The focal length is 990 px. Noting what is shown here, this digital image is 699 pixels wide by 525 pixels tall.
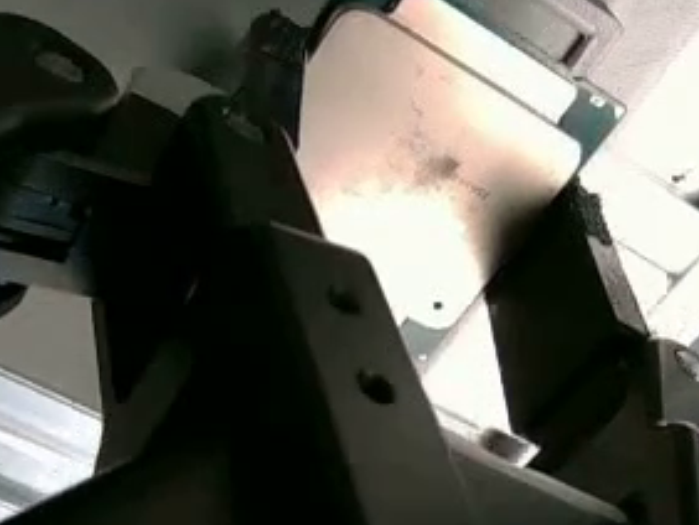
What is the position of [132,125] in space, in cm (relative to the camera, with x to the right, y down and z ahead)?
(-2.6, -1.6, 11.8)

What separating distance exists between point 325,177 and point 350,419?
78 mm

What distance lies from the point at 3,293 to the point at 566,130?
8.6 centimetres

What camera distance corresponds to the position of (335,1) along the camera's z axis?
0.14 metres

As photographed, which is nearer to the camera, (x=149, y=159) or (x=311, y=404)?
(x=311, y=404)

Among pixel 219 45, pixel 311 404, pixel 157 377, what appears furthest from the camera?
pixel 219 45

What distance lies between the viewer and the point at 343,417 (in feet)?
0.25

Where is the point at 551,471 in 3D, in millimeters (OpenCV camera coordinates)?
(27, 28, 129)

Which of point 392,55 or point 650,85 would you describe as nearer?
point 392,55

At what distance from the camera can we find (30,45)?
0.11 m

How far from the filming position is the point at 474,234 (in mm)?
157

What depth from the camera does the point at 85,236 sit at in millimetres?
109

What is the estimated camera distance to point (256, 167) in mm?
110

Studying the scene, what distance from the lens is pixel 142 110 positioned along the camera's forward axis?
122mm

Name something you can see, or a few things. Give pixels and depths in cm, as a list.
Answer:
- cpu [437, 172]: 15.2 cm

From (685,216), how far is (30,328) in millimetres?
146

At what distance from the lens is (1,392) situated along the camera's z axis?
9.28 inches
